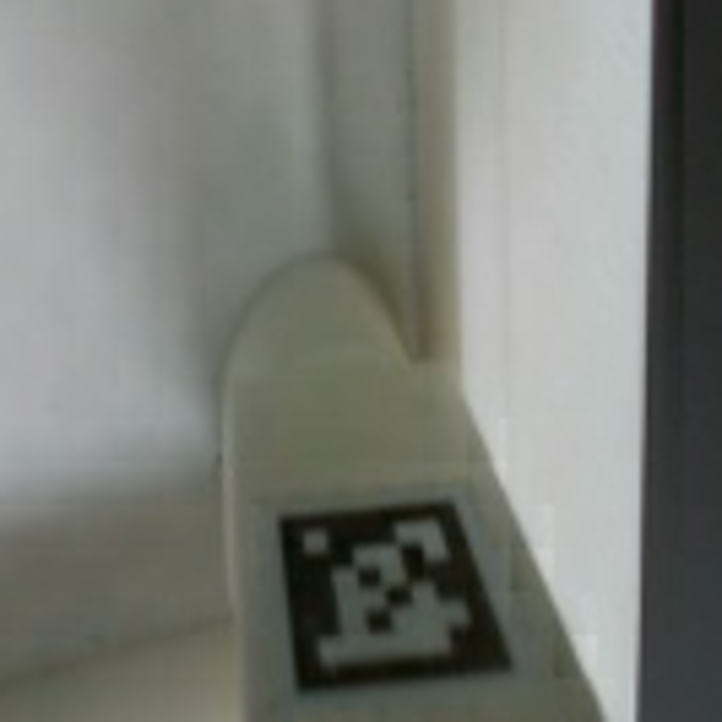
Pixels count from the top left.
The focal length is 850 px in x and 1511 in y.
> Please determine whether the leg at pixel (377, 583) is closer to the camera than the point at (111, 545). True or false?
true
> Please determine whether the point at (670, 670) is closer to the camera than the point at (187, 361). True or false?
false
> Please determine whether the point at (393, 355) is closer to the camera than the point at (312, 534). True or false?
false
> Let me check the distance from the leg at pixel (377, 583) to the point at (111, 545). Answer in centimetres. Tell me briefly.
Somewhere around 7.2 cm.
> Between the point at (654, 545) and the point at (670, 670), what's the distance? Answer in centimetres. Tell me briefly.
Estimated: 1.7 cm.
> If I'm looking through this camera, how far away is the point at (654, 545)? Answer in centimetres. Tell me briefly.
About 17.1 cm from the camera.
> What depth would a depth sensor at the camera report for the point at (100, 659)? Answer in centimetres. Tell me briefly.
Roughly 15.0 cm.
